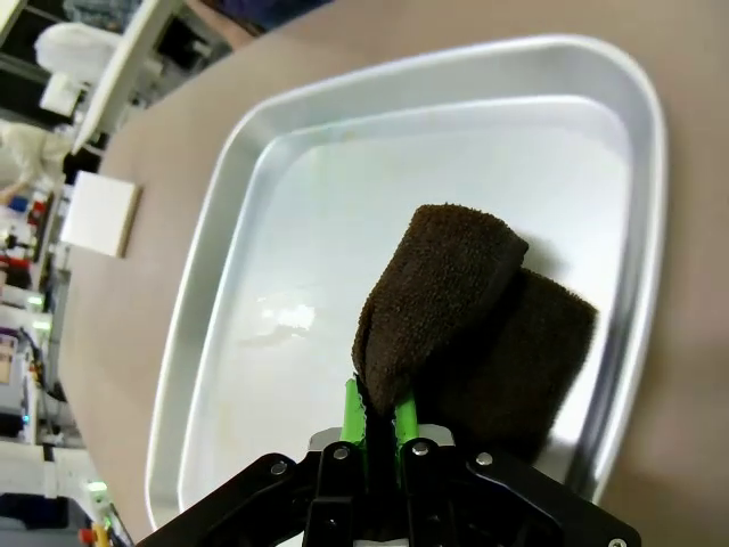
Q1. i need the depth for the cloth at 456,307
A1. About 123 mm.

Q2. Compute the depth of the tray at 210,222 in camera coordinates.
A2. About 301 mm.

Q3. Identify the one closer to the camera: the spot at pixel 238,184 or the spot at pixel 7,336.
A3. The spot at pixel 238,184.

